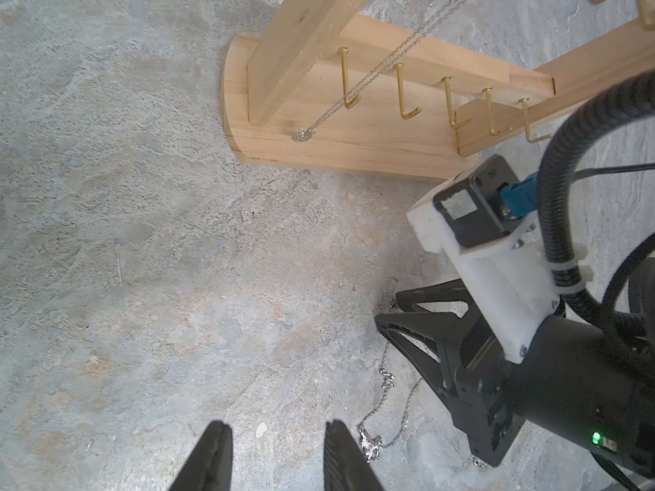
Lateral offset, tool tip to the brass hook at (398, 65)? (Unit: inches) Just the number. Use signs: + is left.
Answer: -2.7
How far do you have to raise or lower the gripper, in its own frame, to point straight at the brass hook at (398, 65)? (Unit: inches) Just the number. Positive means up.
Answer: +3.1
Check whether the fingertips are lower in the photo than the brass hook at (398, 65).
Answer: yes
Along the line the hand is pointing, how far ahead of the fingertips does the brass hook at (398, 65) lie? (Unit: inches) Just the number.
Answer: 6.2
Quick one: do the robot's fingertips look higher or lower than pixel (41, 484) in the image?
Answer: higher
